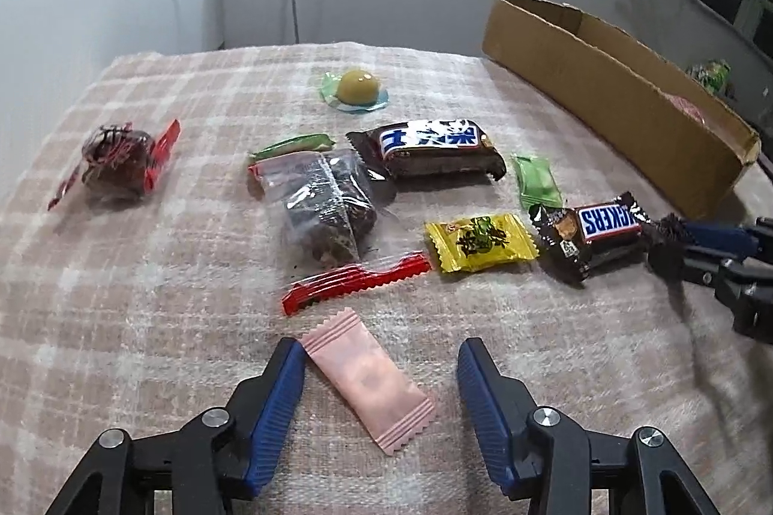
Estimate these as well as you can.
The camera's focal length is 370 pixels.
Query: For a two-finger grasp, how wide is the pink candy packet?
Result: 0.8 inches
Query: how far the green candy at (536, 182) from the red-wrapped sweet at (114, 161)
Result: 8.4 inches
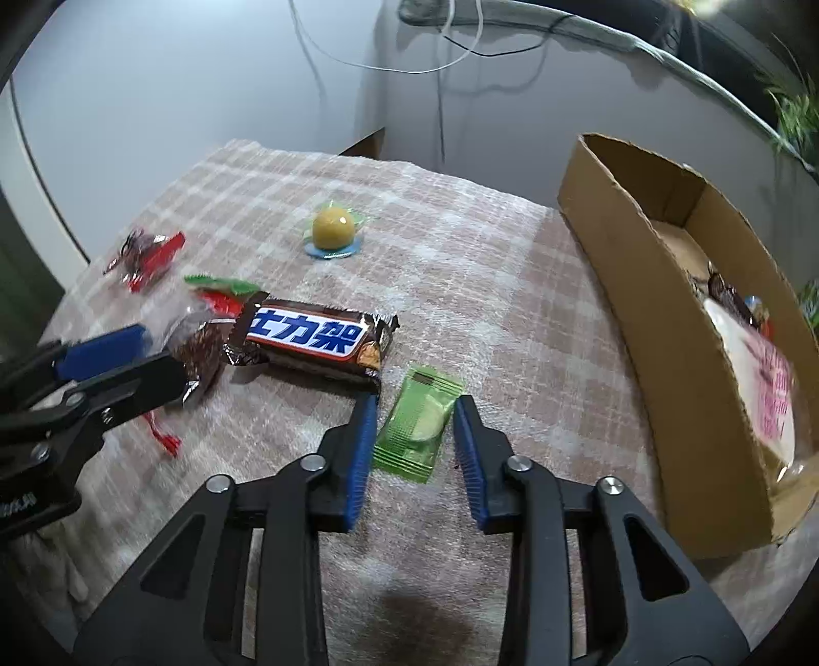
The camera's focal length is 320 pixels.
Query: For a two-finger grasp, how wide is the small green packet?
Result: 0.9 inches
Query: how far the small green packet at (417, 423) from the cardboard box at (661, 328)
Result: 4.4 inches
